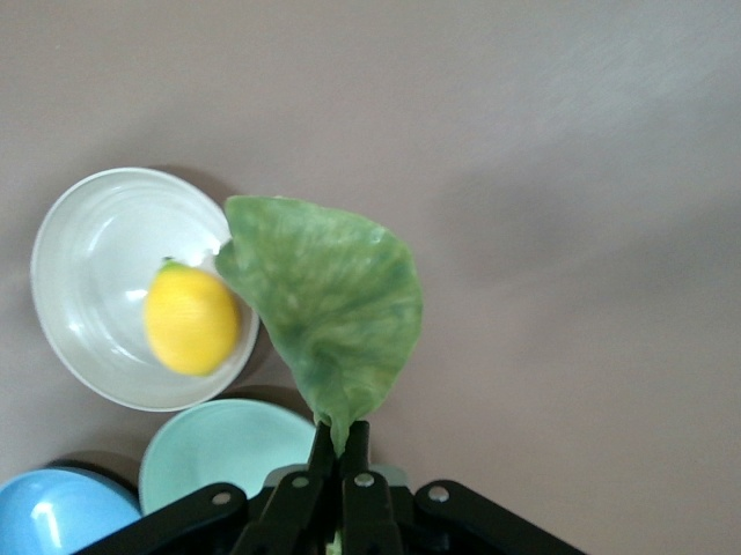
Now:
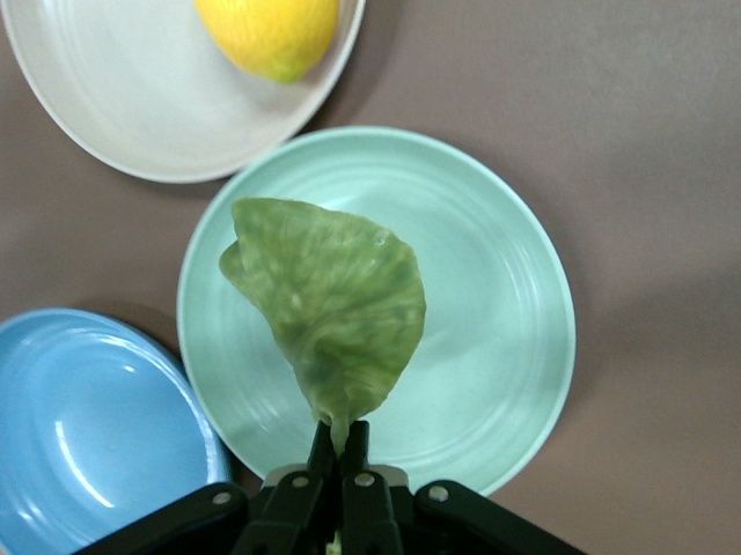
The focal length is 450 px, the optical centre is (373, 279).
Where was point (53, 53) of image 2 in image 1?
[62, 313]
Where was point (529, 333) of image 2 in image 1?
hidden
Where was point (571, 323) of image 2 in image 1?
hidden
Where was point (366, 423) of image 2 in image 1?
on the gripper
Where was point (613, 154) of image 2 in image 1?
[399, 413]
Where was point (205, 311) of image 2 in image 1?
[157, 479]
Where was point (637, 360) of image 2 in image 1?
hidden
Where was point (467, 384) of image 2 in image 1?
hidden
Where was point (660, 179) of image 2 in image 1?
[424, 430]
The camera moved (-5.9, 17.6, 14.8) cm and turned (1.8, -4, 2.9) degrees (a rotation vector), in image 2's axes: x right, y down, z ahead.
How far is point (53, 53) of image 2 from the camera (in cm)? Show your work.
Same point in image 1: (62, 313)
Lens distortion: small
Without the rotation = (62, 313) rotated by (-1.8, 4, -2.9) degrees = (108, 340)
Parallax in y = 340 - 53 = 287 px
Pixels from centre = 340 - 279 = 61 px
Depth = (focal length · move down - pixels from centre · move ahead) / parallax = (450 · 17.6 - 61 · 14.8) / 287 = (7920 - 902.8) / 287 = 7017.2 / 287 = 24.5 cm
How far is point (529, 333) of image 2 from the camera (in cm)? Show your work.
Same point in image 1: hidden, so can't triangulate
Depth ≈ 21.4 cm
